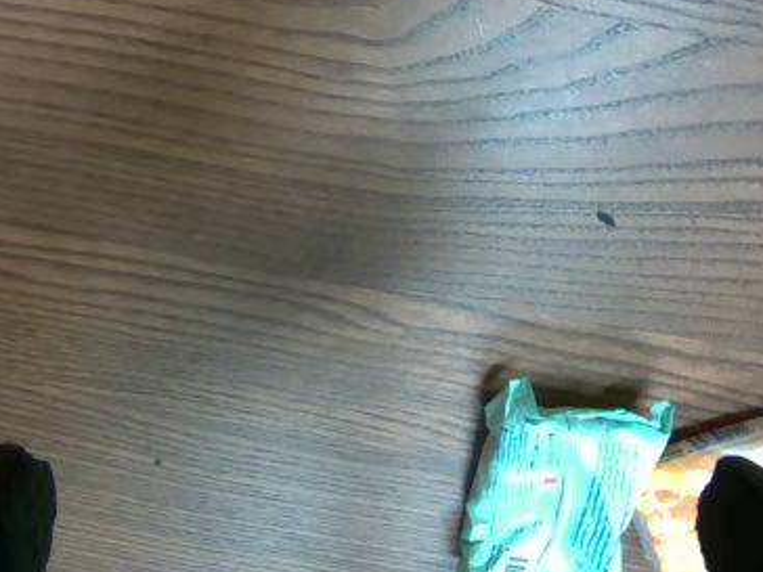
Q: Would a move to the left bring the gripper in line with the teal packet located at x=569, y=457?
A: no
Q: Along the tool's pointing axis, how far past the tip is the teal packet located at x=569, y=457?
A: The teal packet located at x=569, y=457 is 134 millimetres ahead.
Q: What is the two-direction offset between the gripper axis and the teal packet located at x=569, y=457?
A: It's 79 millimetres to the right and 121 millimetres down.
